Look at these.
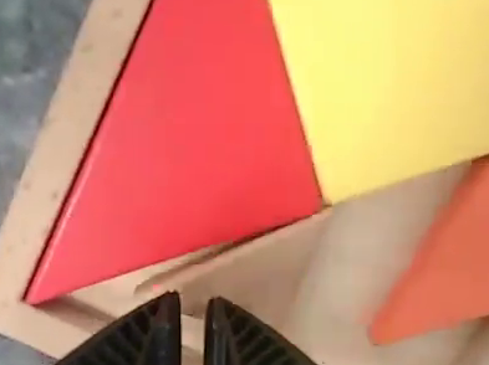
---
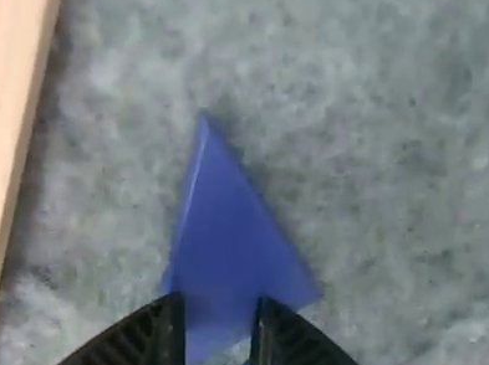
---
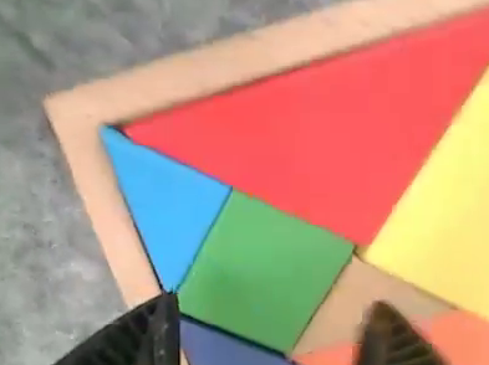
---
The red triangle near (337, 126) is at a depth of 136 millimeters.
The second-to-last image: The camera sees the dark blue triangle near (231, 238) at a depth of 111 millimeters.
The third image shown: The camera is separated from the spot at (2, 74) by 127 millimeters.
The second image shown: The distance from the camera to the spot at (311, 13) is 103 millimeters.
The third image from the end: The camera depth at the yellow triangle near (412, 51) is 112 millimeters.
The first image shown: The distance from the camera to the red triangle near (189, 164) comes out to 115 millimeters.
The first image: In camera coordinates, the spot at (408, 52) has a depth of 112 millimeters.
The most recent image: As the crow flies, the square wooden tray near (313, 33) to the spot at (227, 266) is 58 millimeters.
